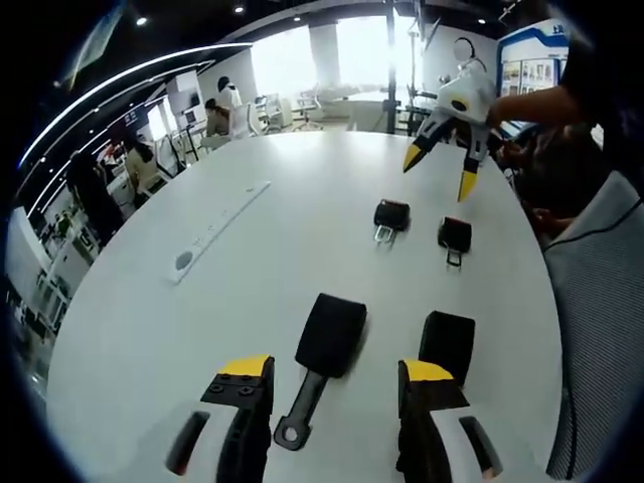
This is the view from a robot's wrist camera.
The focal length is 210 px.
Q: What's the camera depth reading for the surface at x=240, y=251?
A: roughly 29.8cm
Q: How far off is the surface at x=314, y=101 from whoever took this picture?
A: roughly 283.0cm
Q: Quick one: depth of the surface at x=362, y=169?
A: roughly 43.6cm
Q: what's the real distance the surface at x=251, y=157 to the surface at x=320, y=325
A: roughly 60.0cm
